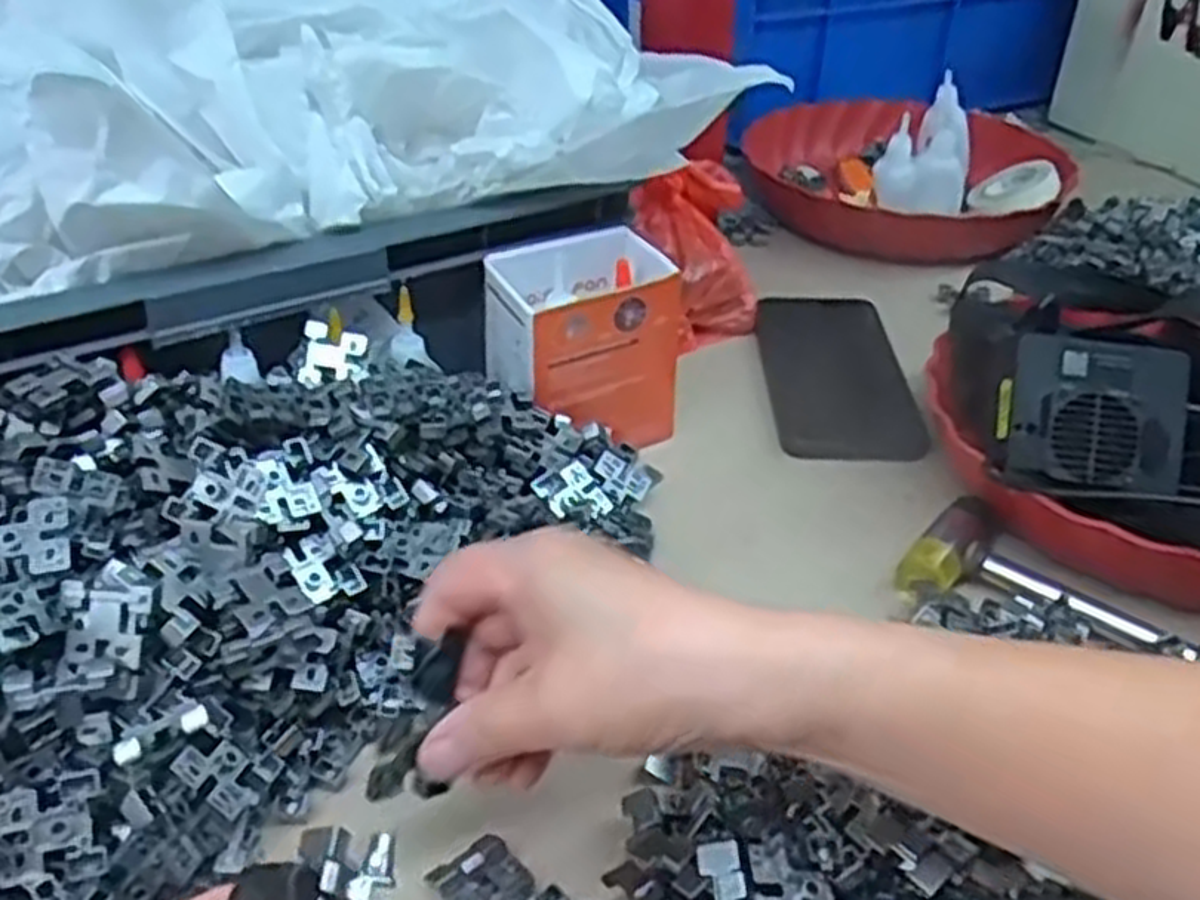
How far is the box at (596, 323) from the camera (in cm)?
55.6
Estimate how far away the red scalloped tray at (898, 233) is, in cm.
83.4
